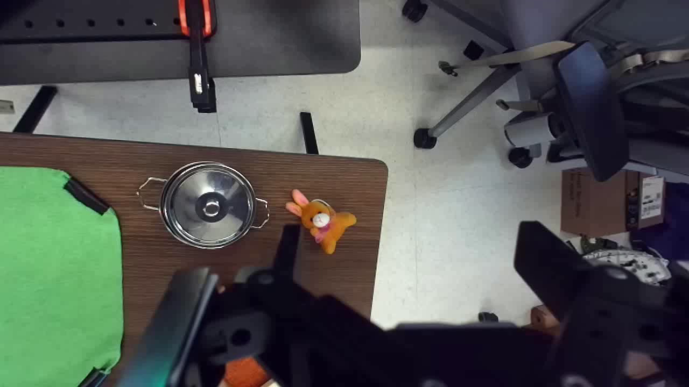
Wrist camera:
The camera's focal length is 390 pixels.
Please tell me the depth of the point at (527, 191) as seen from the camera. About 1416 mm
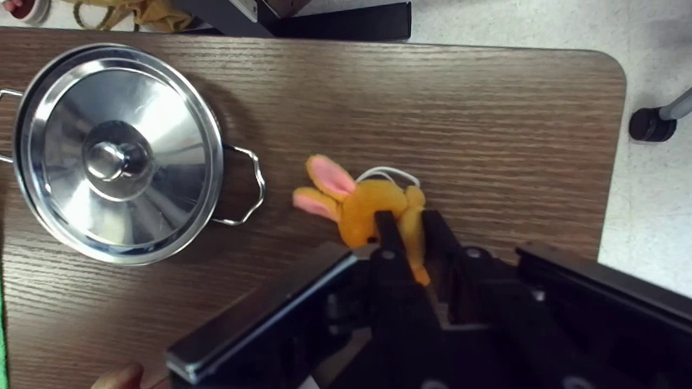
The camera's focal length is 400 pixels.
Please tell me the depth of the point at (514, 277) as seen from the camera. About 117 mm
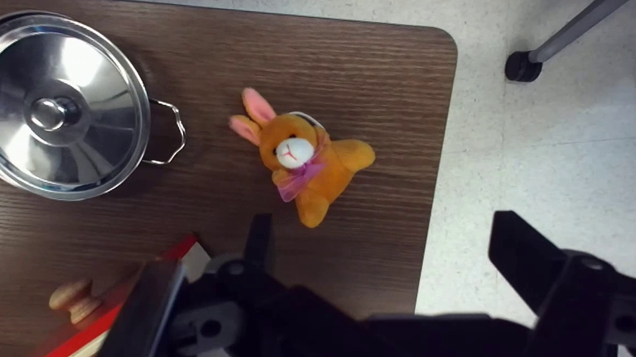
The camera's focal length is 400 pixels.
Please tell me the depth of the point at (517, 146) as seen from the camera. About 958 mm
